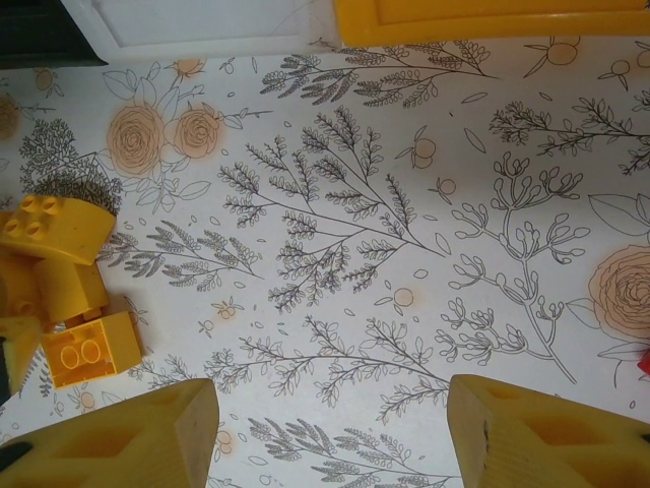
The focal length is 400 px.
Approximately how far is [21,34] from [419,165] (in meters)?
0.203

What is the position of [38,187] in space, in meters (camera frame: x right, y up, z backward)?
(-0.184, 0.036, -0.249)

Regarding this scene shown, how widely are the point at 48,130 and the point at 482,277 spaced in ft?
0.874

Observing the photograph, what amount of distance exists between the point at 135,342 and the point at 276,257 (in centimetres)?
10.2

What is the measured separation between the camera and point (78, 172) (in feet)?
0.784

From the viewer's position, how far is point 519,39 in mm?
167

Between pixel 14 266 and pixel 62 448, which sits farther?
pixel 14 266

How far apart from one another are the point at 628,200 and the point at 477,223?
0.059 m

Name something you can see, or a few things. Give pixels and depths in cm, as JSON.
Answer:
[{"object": "orange-yellow bin", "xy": [488, 20], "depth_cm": 13.9}]

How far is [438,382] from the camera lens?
18.6 cm

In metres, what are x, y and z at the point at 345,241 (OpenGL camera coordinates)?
(0.009, 0.001, -0.195)

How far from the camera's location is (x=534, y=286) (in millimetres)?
172

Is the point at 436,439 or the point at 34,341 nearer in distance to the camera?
the point at 436,439

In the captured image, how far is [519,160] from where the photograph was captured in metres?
0.170

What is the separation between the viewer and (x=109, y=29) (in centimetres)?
17.7

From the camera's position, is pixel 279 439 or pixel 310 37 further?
pixel 279 439

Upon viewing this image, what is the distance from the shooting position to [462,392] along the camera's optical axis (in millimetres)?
84

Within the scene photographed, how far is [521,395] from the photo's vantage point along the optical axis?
7.8 cm
